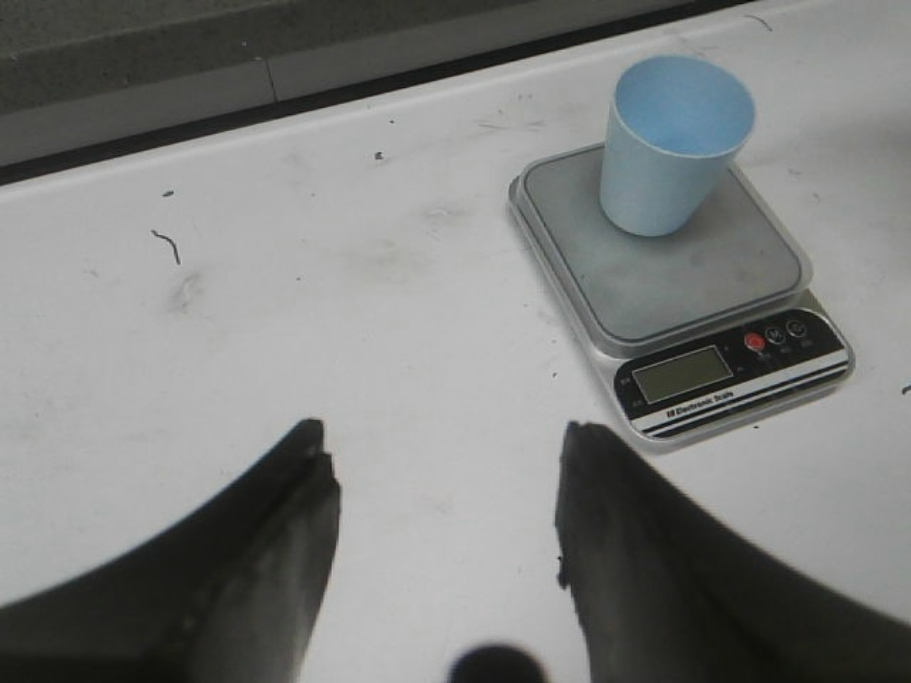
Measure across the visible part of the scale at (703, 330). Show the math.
Physical size ≈ 14.7 cm
Edges: (576, 331), (779, 225)
Size in the image = √((779 - 576)² + (331 - 225)²) = 229 px
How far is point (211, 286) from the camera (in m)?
0.444
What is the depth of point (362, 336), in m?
0.428
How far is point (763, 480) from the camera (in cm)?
38.8
